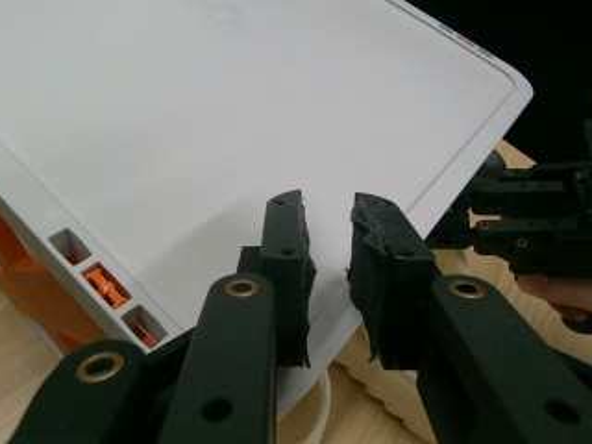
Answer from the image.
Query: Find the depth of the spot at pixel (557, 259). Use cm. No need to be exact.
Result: It's roughly 21 centimeters from the lens.
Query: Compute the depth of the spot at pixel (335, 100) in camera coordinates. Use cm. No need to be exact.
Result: 16 centimeters, roughly.
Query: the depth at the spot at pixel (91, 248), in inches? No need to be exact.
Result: 3 inches or so.
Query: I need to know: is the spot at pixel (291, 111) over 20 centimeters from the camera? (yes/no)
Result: No
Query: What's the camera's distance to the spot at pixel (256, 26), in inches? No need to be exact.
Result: About 7 inches from the camera.
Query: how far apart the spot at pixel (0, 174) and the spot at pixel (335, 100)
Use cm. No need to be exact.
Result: I'd say 12 centimeters.
